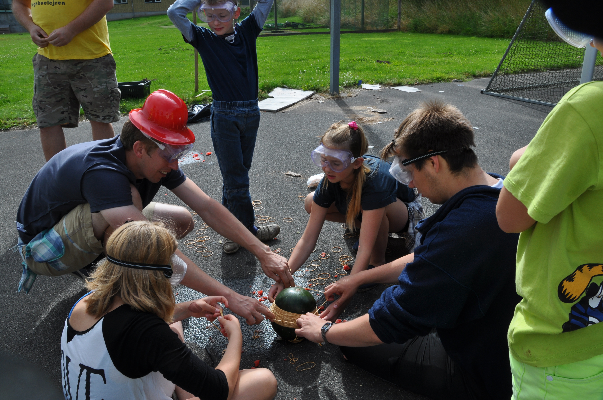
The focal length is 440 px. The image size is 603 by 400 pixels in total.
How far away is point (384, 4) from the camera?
87.2 ft

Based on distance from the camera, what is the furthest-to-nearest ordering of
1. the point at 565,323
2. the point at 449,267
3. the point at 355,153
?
the point at 355,153
the point at 449,267
the point at 565,323

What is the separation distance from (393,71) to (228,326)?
11.2m

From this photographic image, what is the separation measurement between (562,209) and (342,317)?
2199 mm

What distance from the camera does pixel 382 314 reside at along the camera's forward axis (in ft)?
6.89

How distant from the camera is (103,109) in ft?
15.5

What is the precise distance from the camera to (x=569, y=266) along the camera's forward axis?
54.3 inches

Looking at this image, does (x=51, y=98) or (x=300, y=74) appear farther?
(x=300, y=74)

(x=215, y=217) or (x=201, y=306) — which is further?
(x=215, y=217)

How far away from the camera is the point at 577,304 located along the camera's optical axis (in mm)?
1421

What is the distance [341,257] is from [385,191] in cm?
95

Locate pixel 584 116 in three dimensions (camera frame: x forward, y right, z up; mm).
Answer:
(1207, 774, 228)

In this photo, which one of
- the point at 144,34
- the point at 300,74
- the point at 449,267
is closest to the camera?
the point at 449,267

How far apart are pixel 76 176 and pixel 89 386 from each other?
55.9 inches

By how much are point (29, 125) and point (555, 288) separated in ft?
30.4

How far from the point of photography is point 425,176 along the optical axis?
7.09 feet

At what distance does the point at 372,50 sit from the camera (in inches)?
656

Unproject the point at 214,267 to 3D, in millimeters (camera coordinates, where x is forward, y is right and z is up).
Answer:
(3951, -777, -609)

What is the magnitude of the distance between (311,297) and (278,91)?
821cm

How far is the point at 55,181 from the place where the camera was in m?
2.92

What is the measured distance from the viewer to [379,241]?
3617 mm

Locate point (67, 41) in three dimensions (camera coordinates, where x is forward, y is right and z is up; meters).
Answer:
(4.55, -2.41, 1.64)
